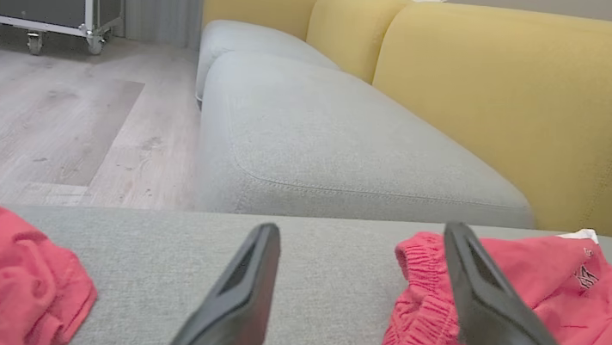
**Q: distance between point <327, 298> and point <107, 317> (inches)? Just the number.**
5.1

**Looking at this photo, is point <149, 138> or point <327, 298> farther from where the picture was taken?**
point <149, 138>

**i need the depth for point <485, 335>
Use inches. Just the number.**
3.1

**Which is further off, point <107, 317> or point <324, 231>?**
point <324, 231>

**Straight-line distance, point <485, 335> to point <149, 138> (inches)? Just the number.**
61.5

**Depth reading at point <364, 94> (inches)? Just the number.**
48.9

